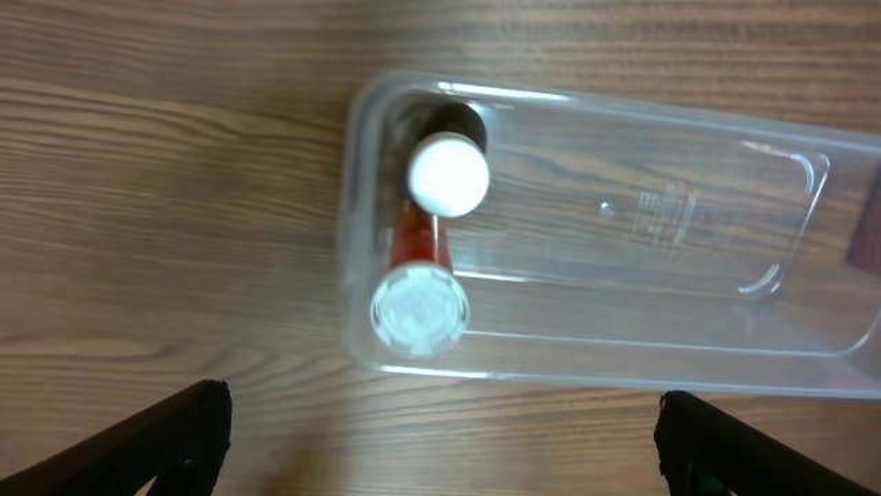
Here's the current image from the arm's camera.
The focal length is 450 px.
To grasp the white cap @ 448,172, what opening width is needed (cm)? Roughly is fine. I'd put it at 3 cm.
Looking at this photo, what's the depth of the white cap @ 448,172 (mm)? The white cap @ 448,172 sits about 159 mm away.
